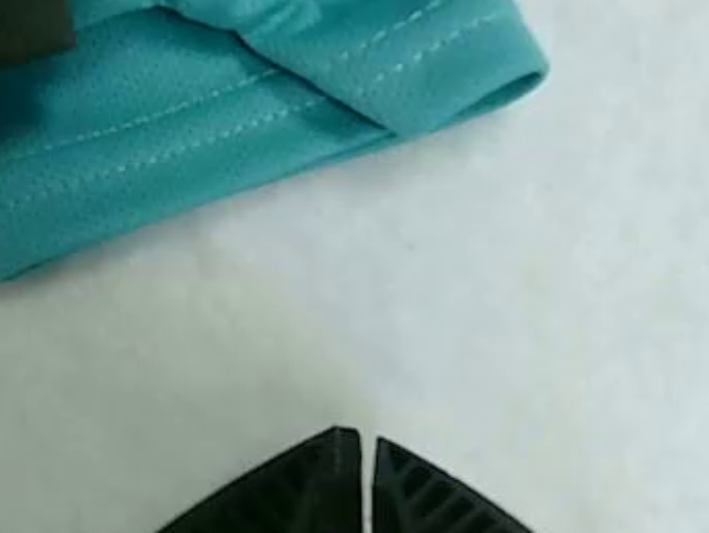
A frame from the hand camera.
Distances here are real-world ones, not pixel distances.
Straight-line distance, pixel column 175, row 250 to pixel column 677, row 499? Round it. About 4 in.
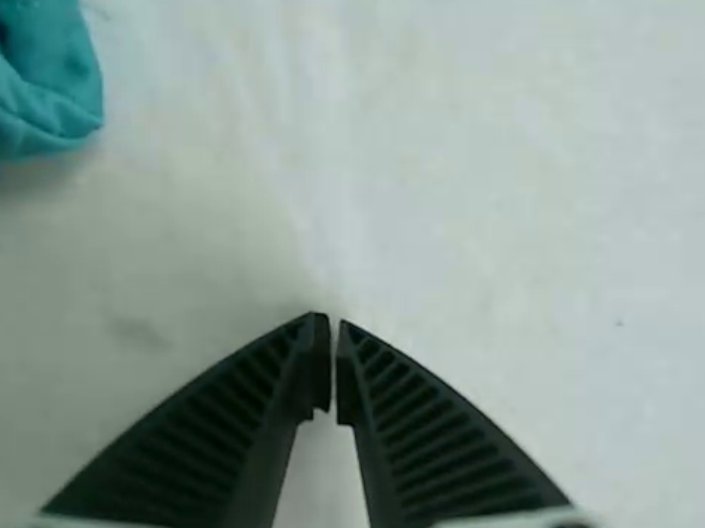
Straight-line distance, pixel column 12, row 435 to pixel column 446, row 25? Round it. About 4 in.
